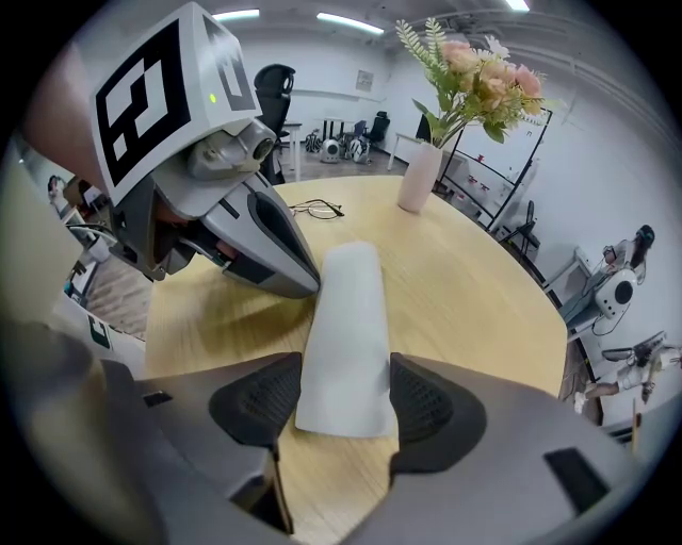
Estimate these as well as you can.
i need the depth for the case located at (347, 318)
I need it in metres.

0.136 m.

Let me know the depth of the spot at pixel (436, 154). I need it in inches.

8.4 in.

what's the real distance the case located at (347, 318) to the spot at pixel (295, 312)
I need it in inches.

2.0 in.

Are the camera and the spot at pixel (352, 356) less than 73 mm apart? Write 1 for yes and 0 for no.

0

